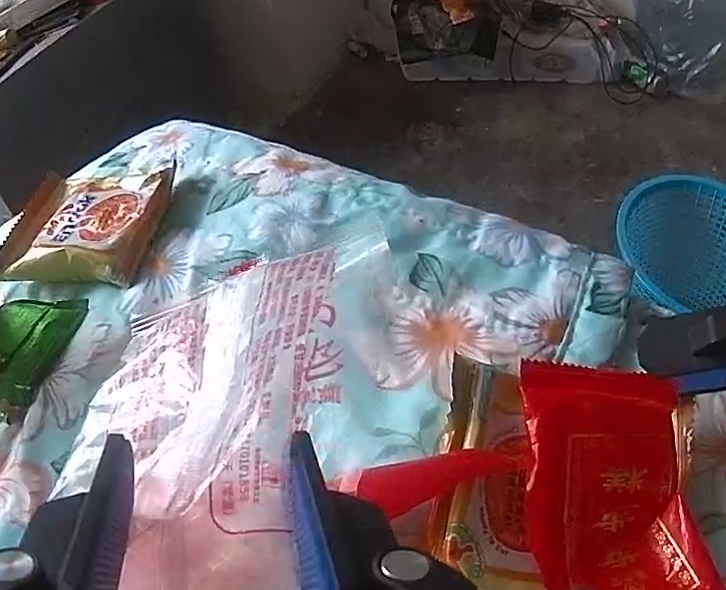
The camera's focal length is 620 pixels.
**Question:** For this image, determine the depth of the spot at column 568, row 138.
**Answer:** 118 cm

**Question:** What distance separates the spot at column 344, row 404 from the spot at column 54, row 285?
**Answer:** 19 cm

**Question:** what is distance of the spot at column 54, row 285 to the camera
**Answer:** 32 cm

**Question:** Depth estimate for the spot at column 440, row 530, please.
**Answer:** 19 cm

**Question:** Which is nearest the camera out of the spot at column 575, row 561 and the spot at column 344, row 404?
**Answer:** the spot at column 575, row 561

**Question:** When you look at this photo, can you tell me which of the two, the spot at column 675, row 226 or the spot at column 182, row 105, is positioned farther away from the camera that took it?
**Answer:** the spot at column 182, row 105

